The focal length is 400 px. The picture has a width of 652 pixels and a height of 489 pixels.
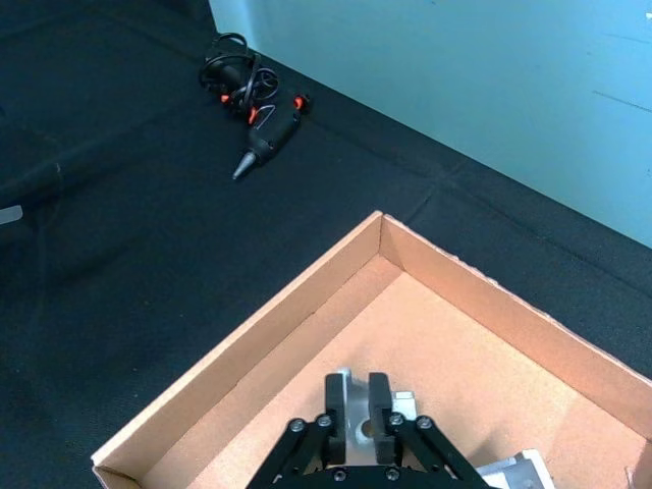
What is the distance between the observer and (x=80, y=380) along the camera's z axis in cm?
23.7

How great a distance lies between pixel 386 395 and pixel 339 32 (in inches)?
28.97

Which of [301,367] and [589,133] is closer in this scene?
[301,367]

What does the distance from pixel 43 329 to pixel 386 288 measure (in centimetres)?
22.5

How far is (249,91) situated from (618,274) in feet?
1.040

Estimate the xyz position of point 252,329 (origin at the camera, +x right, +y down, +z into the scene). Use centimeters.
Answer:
(-3.9, 4.5, 21.4)

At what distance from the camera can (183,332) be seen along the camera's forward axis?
25.5 cm

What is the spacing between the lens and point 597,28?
45.3 centimetres

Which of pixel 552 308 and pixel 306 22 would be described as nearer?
pixel 552 308

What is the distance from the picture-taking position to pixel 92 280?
0.280 metres

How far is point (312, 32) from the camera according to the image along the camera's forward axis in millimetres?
784

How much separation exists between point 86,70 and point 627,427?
0.576 meters

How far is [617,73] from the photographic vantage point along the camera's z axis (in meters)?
0.464

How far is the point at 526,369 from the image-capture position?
23.4 centimetres

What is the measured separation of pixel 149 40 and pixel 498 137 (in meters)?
0.514

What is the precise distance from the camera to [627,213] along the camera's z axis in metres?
0.554

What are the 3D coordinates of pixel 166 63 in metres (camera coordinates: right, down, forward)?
(-0.181, -0.208, 0.456)

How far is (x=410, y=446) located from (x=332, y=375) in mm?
41

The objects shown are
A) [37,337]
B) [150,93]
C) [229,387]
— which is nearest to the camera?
[229,387]

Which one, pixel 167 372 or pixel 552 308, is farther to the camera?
pixel 552 308

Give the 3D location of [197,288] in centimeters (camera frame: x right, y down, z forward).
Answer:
(-8.8, 3.0, 27.5)

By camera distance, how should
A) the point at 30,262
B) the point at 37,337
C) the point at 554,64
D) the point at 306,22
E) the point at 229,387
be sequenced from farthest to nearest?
the point at 306,22, the point at 554,64, the point at 30,262, the point at 37,337, the point at 229,387

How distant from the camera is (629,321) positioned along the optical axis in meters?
0.252
